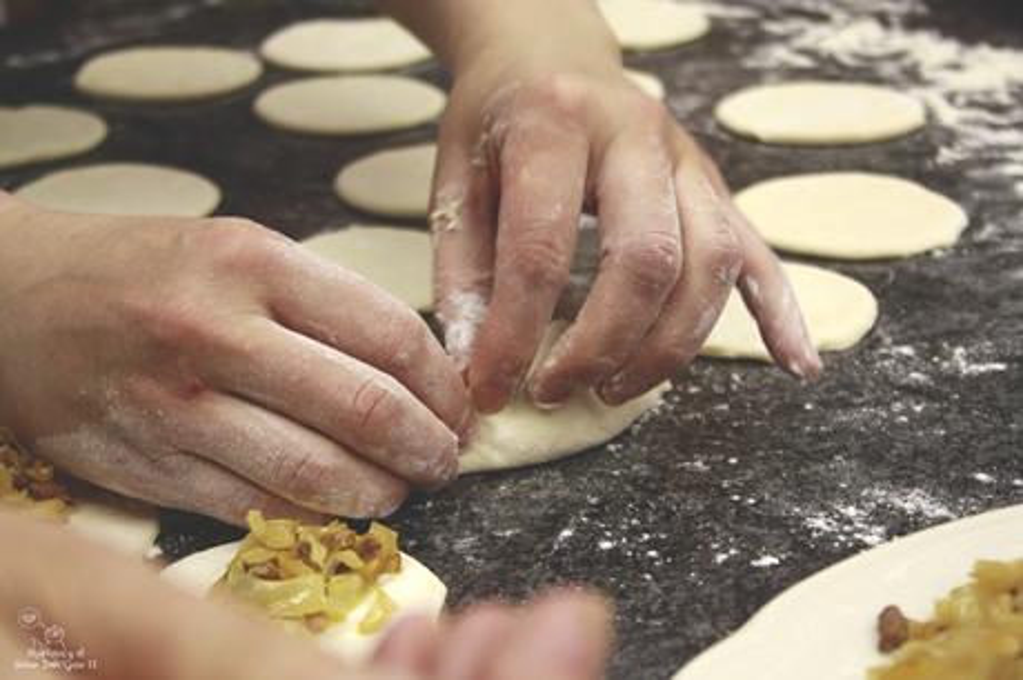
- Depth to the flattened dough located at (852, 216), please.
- Roughly 83.0 cm
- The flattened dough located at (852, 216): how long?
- Roughly 8.7 cm
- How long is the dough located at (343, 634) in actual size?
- Roughly 8.0 cm
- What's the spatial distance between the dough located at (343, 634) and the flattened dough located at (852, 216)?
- Roughly 31.7 cm
